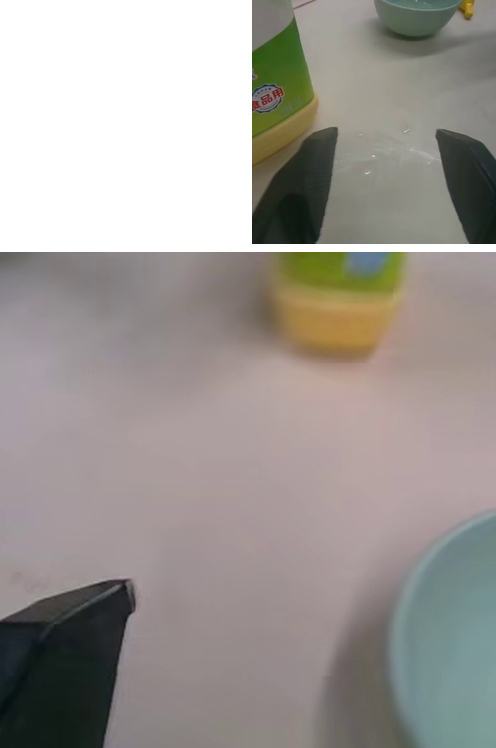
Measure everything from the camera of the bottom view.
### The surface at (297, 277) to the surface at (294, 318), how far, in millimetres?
about 21 mm

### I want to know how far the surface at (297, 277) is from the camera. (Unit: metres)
about 0.279 m

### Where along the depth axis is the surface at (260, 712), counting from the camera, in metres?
about 0.199 m

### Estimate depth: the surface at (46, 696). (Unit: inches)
about 2.8 in

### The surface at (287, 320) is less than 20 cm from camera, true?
no

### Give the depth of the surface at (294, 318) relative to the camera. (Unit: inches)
about 11.7 in

